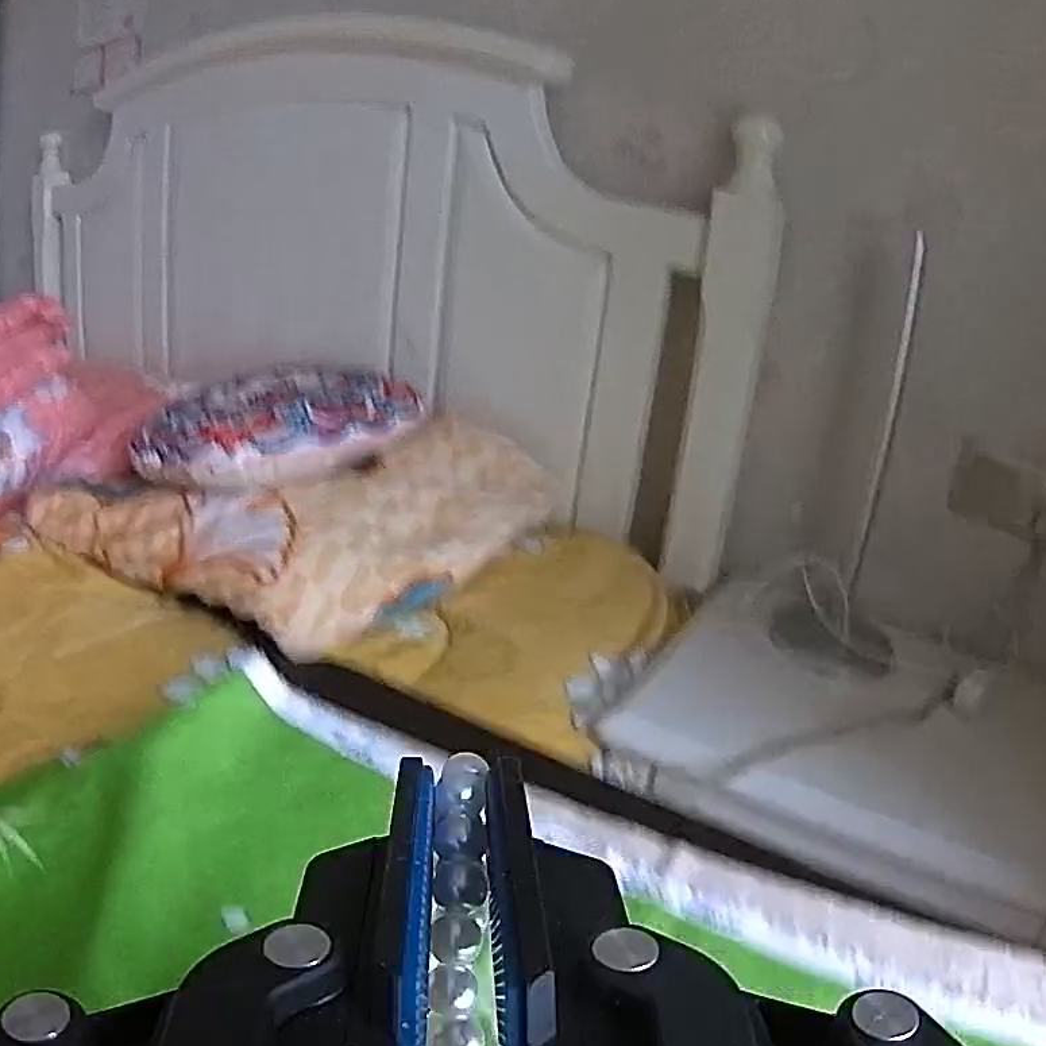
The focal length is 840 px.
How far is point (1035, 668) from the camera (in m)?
0.835
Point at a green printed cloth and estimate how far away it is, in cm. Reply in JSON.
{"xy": [92, 875], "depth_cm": 34.0}
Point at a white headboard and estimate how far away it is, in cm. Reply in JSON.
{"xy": [339, 186], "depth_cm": 112.8}
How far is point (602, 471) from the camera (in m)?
1.063
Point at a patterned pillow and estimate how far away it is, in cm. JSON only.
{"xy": [294, 424], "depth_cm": 93.3}
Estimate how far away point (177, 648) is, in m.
0.821
